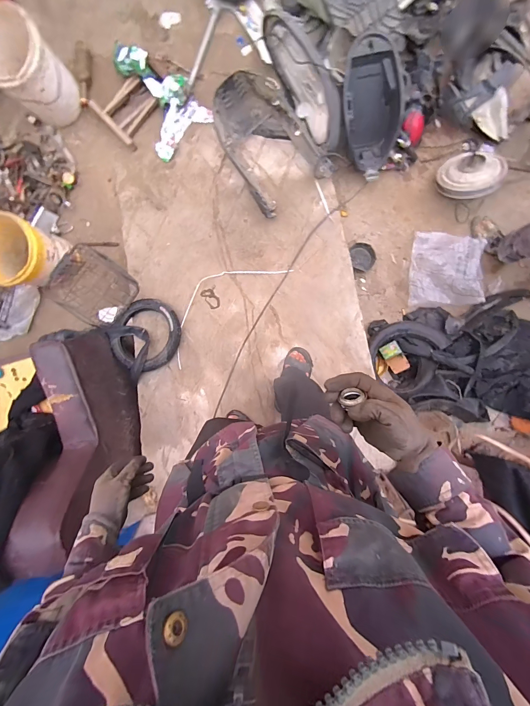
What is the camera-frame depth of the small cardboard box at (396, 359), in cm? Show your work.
Edges: (386, 344), (402, 372)
Real span across the line of sight ≈ 16.1 cm
Apparent span = √((402 - 386)² + (372 - 344)²) = 32 px
Focal length ≈ 310 px
Depth = focal length · real span / apparent span = 310 · 16.1 / 32 = 156.0 cm
